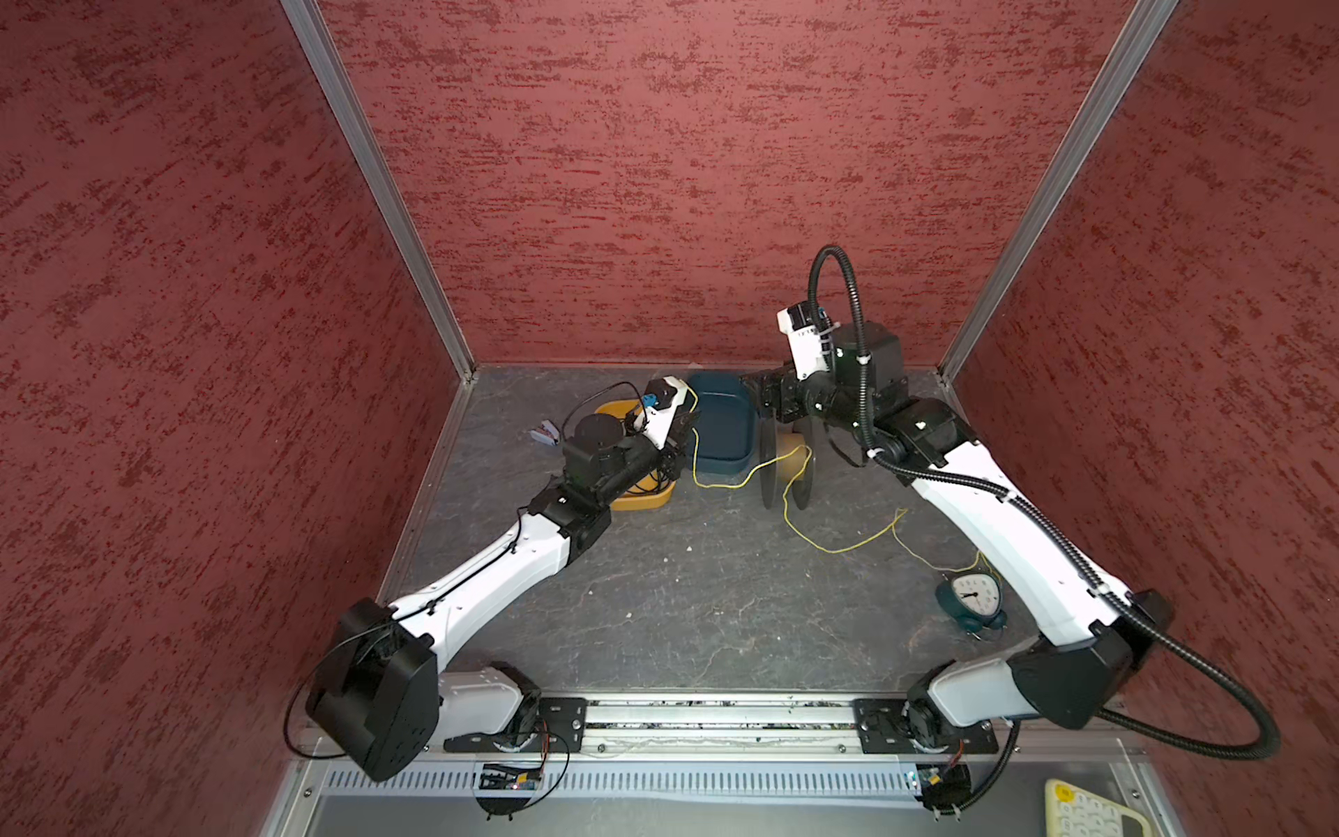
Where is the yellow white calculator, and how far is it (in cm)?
(1070, 810), 67.7 cm
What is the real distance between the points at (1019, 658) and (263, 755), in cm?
93.9
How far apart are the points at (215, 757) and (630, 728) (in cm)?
51.4
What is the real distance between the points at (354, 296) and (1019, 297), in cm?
125.0
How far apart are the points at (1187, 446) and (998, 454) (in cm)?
42.2
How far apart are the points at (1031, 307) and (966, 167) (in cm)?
30.4
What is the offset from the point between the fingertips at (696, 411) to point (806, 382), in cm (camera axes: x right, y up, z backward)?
13.3, 3.5, 13.2
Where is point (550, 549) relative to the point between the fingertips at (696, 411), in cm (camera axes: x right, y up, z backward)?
-16.3, -15.1, 20.7
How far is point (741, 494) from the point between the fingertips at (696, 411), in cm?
31.2
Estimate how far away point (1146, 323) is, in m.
0.738
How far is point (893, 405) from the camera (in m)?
0.538
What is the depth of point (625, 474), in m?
0.653
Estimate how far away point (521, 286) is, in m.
1.092
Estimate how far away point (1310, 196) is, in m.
0.545
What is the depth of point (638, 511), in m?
0.986
